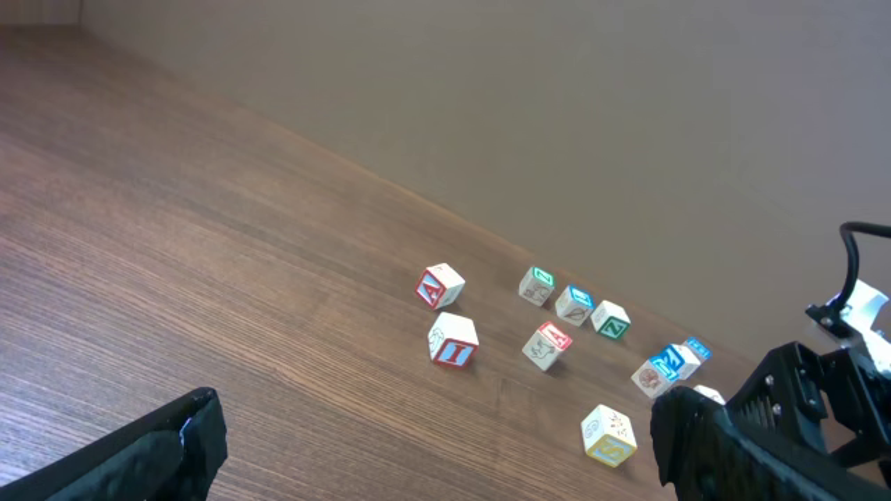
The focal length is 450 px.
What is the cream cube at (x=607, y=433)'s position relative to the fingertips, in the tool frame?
Right 12.3 cm, then down 20.4 cm, then forward 17.7 cm.
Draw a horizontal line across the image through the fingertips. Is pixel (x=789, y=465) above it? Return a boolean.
False.
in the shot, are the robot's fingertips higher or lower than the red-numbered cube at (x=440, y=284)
Lower.
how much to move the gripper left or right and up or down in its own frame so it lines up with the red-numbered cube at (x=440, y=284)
Left 0.6 cm, then down 13.6 cm.
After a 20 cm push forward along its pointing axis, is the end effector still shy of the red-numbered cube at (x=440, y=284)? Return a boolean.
True
